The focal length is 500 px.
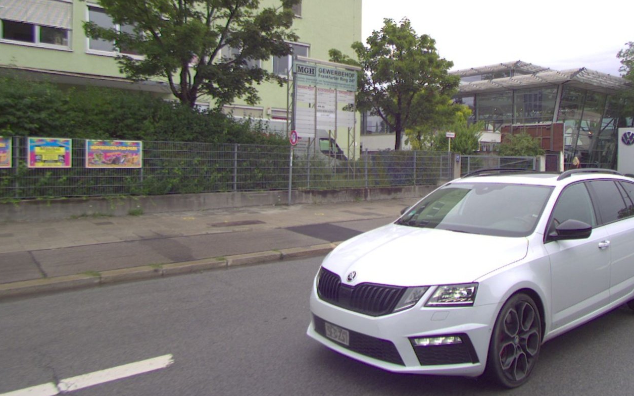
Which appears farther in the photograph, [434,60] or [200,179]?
[434,60]

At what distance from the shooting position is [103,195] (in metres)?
11.6

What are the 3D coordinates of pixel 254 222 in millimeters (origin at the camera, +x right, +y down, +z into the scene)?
(-1364, 506, 11260)

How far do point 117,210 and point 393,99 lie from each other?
10.2m

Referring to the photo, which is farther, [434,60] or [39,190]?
[434,60]

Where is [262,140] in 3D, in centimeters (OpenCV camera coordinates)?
(-155, -159, 1446)

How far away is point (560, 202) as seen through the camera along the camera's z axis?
413 centimetres

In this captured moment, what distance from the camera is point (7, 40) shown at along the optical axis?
70.5 feet

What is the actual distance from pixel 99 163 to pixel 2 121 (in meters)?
1.98

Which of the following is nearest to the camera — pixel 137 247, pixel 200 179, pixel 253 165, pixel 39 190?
pixel 137 247

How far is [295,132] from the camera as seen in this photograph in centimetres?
1578

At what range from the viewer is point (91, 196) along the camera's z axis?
37.8 feet

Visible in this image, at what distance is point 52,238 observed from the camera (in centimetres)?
893

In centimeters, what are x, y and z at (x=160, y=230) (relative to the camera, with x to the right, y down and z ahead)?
(-300, 59, 993)

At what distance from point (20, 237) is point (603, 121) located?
41360 millimetres

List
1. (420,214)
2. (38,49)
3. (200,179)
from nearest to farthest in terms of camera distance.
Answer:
(420,214) < (200,179) < (38,49)

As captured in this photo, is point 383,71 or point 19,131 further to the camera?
point 383,71

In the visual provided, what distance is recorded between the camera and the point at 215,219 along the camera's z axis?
11.6 metres

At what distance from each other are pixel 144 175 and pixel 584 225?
34.7ft

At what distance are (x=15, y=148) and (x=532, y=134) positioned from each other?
23.4 meters

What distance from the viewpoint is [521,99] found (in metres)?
44.1

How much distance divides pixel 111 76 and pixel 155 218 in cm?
1152

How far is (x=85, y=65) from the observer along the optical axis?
20.0 metres
